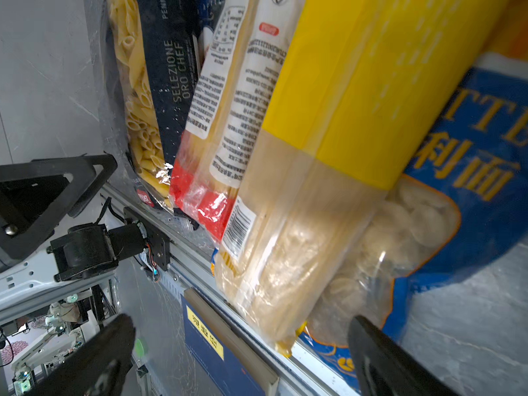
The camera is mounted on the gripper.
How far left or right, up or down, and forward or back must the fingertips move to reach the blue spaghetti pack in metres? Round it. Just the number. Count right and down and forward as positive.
0.10, -0.06, 0.02

